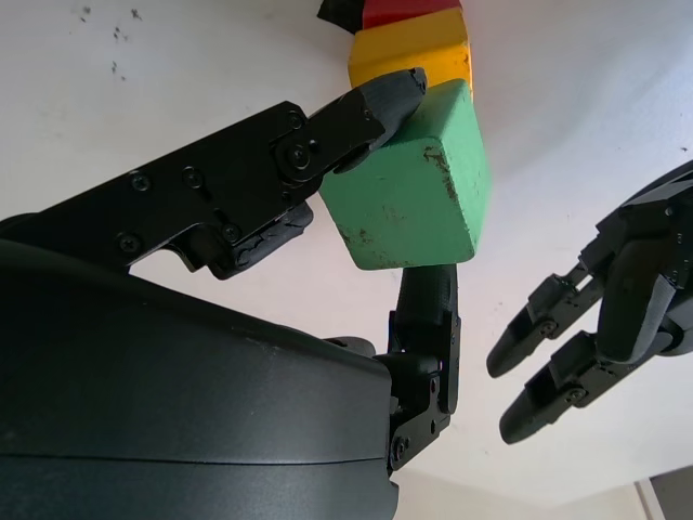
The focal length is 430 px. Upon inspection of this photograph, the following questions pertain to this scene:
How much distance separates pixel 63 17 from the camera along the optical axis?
25.9cm

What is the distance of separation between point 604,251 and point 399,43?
166 millimetres

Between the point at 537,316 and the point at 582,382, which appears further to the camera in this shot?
the point at 537,316

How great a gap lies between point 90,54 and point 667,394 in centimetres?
62.0

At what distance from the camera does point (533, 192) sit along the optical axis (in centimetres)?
30.9

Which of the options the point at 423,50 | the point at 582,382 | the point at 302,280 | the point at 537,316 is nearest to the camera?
the point at 423,50

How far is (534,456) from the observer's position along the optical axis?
23.75 inches

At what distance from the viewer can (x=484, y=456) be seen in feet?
2.039

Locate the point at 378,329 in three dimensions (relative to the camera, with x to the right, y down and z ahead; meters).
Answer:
(0.024, 0.071, 0.442)

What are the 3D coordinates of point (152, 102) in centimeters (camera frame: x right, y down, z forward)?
(-14.0, -10.9, 29.1)

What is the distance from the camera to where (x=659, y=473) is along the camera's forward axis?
599 mm

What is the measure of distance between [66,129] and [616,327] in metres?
0.372

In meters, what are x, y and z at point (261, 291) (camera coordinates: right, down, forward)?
(-0.094, 0.031, 0.423)

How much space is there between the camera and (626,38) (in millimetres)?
234

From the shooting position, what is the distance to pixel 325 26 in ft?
0.807

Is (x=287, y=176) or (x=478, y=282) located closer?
(x=287, y=176)

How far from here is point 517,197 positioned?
314 millimetres

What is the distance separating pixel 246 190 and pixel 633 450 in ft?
2.200

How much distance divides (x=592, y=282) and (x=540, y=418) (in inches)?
3.47

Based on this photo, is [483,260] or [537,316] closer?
[537,316]

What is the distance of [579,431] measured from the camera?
0.541 meters

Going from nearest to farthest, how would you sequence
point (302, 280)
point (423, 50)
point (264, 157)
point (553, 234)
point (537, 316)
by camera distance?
point (264, 157), point (423, 50), point (537, 316), point (553, 234), point (302, 280)

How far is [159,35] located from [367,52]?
0.517 feet
